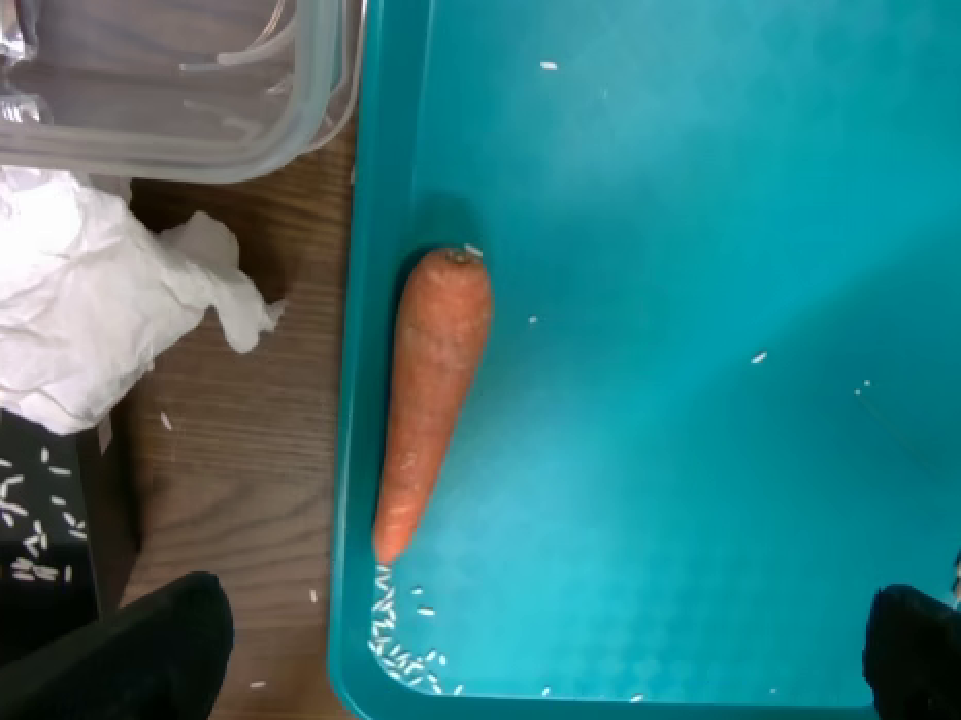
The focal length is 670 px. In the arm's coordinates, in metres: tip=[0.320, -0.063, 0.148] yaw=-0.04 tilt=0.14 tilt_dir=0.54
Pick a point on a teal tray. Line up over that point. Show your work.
Teal tray: at (788, 215)
Going straight down, the gripper lands at: (497, 307)
Offset right in the image ≈ 0.102 m
Offset up in the image ≈ 0.032 m
Image right, in the arm's axes = (cos(yaw), sin(yaw)) = (cos(-0.04), sin(-0.04)) = (0.999, -0.040)
Image up, in the arm's axes = (-sin(yaw), cos(yaw)) = (0.040, 0.999)
Move = offset right * image right + offset up * image up = 0.102 * (0.999, -0.040) + 0.032 * (0.040, 0.999) = (0.103, 0.028) m
Target = tip + move = (0.320, -0.063) + (0.103, 0.028) = (0.423, -0.035) m
Distance to move = sqrt(0.103^2 + 0.028^2) = 0.107 m
Lined up to begin with (within 0.02 m)? 0.107 >= 0.02, so no
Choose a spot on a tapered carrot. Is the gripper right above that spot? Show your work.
Tapered carrot: at (446, 312)
Going straight down, the gripper lands at: (497, 307)
Offset right in the image ≈ -0.016 m
Offset up in the image ≈ 0.007 m
Image right, in the arm's axes = (cos(yaw), sin(yaw)) = (cos(-0.04), sin(-0.04)) = (0.999, -0.040)
Image up, in the arm's axes = (-sin(yaw), cos(yaw)) = (0.040, 0.999)
Move = offset right * image right + offset up * image up = -0.016 * (0.999, -0.040) + 0.007 * (0.040, 0.999) = (-0.016, 0.008) m
Target = tip + move = (0.320, -0.063) + (-0.016, 0.008) = (0.304, -0.055) m
Distance to move = sqrt((-0.016)^2 + 0.008^2) = 0.018 m
Lined up (within 0.02 m)? 0.018 < 0.02, so yes
